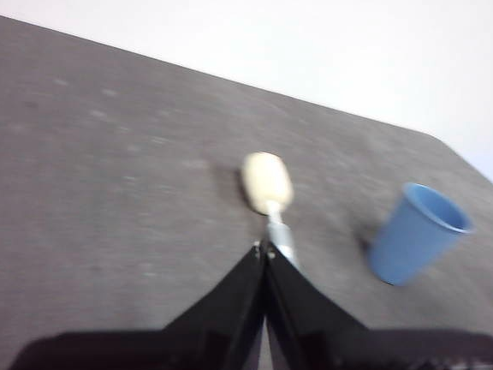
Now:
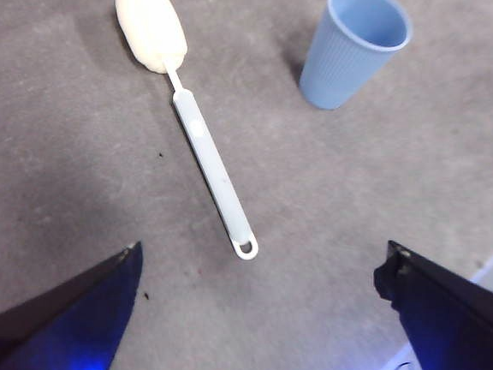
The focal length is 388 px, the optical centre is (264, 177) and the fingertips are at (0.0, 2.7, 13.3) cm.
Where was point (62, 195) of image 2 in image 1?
[168, 262]
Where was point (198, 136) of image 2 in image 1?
[286, 256]
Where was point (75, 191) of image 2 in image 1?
[178, 263]
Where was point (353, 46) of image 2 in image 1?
[425, 222]
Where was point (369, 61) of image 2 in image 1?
[437, 238]
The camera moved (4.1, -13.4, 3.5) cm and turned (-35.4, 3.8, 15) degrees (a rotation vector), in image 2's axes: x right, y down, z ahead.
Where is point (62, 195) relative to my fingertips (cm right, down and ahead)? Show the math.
Same point in image 1: (168, 262)
Lens distortion: small
Corrected for the turn = (168, 262) rotated by (35.4, -3.8, -15) degrees = (129, 43)
Shift in y = 43 − 195 = -152 px
Pixels from centre = 43 − 177 = -134 px
Depth = (focal length × move down − pixels from centre × move ahead) / shift = (388 × (-13.4) − (-134) × 3.5) / (-152) = (-5199.2 − (-469)) / (-152) = -4730.2 / (-152) = 31.1 cm
Right of the camera ≈ -16.0 cm
Down from the camera ≈ 1.5 cm
Offset = (right, down, depth) − fingertips = (-16.0, 1.5, 31.1) − (0.0, 2.7, 13.3) = (-16.0, -1.2, 17.8) cm
Between the fingers? no
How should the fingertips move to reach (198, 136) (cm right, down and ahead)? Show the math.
Same point in image 1: (286, 256)
Lens distortion: small
Corrected for the turn = (286, 256) rotated by (35.4, -3.8, -15) degrees = (248, 2)
Shift in y = 2 − 136 = -134 px
Pixels from centre = 2 − 177 = -175 px
Depth = (focal length × move down − pixels from centre × move ahead) / shift = (388 × (-13.4) − (-175) × 3.5) / (-134) = (-5199.2 − (-612.5)) / (-134) = -4586.7 / (-134) = 34.2 cm
Right of the camera = (x − centre x) × depth / focal length = (198 − 264) × 34.2 / 388 = -5.8 cm
Down from the camera = (y − centre y) × depth / focal length = (136 − 177) × 34.2 / 388 = -3.6 cm
Offset = (right, down, depth) − fingertips = (-5.8, -3.6, 34.2) − (0.0, 2.7, 13.3) = (-5.8, -6.3, 20.9) cm
Between the fingers? no
